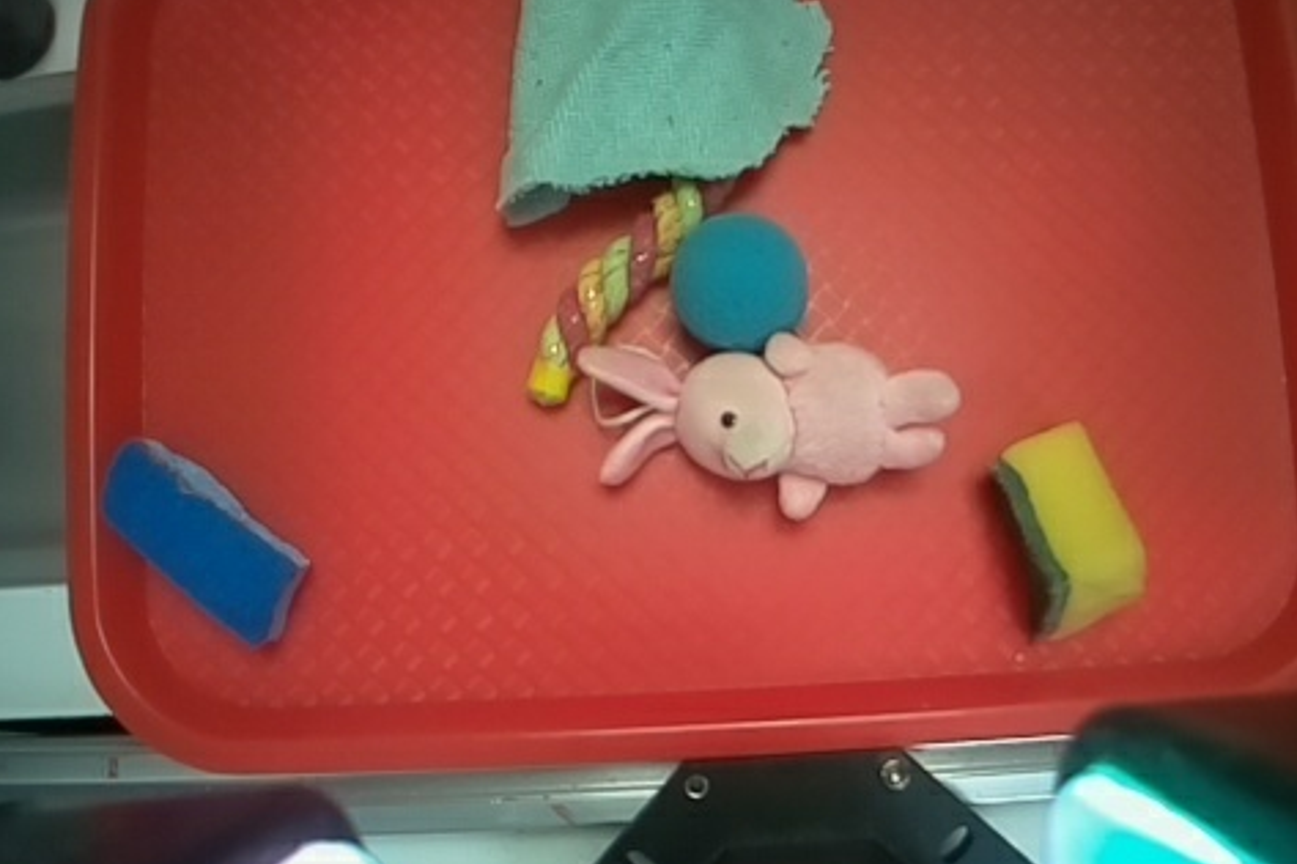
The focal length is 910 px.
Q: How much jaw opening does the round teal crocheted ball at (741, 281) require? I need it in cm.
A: 4.2
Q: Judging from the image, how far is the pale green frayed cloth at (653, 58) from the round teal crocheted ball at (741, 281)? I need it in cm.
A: 7.4
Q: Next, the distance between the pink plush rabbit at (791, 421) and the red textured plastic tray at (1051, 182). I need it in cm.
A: 12.4
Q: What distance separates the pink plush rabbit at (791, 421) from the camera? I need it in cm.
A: 27.7
